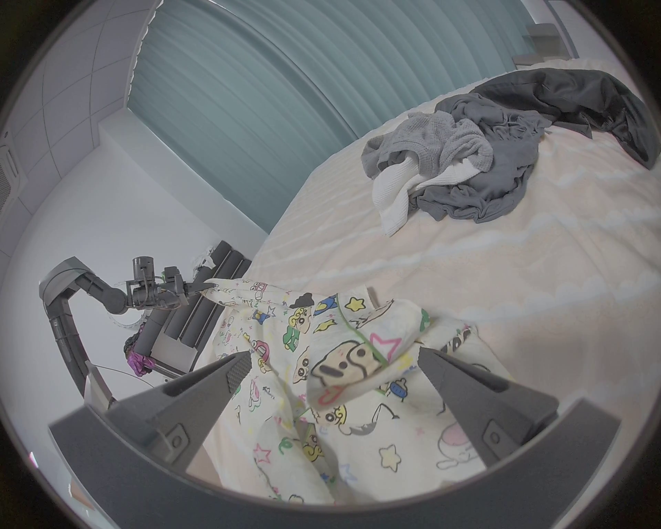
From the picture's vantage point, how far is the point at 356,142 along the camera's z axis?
3.004 ft

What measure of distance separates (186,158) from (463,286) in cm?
259.7

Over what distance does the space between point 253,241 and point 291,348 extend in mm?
2194

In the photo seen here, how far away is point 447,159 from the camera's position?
18.5cm

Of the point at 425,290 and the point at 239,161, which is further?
the point at 239,161

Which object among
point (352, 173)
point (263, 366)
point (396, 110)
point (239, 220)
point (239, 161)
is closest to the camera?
point (263, 366)

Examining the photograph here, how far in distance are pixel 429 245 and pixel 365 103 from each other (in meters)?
1.301

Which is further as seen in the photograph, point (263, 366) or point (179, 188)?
point (179, 188)

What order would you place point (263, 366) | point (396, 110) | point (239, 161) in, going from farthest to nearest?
point (239, 161)
point (396, 110)
point (263, 366)

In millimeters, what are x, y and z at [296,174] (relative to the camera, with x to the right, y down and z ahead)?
(-321, -857, 1565)

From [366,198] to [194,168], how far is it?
232.4cm

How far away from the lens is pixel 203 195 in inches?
69.22

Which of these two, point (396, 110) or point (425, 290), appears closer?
point (425, 290)

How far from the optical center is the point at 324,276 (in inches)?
12.38

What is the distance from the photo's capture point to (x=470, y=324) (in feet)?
0.410

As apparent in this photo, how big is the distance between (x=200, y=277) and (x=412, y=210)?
2.077 metres

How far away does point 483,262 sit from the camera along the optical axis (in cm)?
14.3

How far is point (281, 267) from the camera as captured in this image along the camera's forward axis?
0.476m

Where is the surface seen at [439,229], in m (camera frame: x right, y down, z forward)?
(0.140, -0.046, 0.206)

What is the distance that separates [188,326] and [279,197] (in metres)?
1.646

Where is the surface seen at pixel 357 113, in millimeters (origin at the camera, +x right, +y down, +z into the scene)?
(191, -1059, 1005)

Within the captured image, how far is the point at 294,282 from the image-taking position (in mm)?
375

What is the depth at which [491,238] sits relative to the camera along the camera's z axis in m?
0.148
